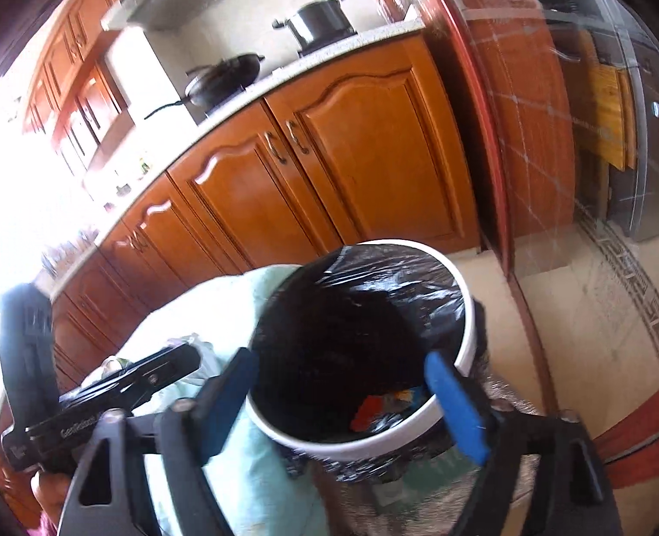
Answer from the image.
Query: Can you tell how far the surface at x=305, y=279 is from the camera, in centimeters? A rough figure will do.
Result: 28 cm.
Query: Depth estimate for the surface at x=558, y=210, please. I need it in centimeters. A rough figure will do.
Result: 29 cm.
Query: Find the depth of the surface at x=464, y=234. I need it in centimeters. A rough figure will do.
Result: 79 cm.
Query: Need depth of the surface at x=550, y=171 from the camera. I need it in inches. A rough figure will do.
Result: 11 in.
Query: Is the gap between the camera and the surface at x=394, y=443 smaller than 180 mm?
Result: Yes.
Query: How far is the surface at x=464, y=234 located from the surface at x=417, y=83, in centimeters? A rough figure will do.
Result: 50 cm.
